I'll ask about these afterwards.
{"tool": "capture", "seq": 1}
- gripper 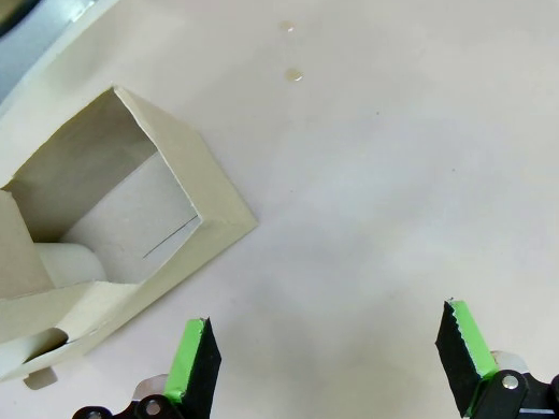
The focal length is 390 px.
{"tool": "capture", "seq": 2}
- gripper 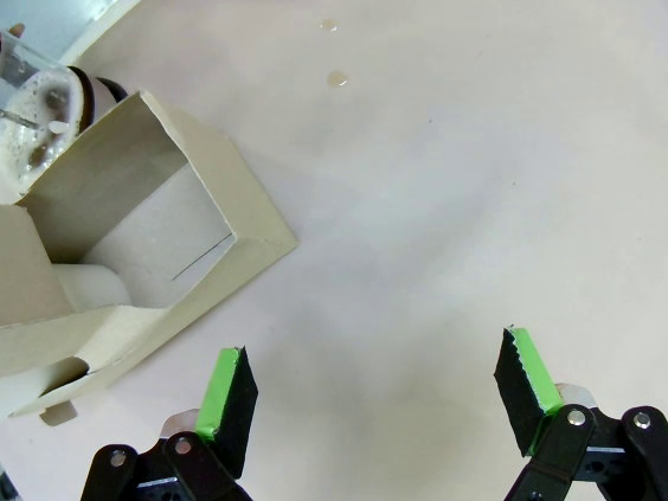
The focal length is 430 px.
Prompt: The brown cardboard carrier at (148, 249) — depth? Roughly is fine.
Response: Approx. 269 millimeters.

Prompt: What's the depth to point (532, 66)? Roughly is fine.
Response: Approx. 228 millimeters.

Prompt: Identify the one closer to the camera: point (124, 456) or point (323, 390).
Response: Point (124, 456).

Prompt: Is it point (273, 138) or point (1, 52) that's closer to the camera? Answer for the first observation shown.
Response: Point (273, 138).

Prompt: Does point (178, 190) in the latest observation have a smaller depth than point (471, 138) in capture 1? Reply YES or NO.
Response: NO.

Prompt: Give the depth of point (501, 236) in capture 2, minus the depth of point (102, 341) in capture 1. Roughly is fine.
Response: -36 millimeters.

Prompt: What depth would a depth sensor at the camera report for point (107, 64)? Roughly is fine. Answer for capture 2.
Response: Approx. 284 millimeters.

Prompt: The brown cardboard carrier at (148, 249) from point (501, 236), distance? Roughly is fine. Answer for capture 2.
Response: Approx. 222 millimeters.

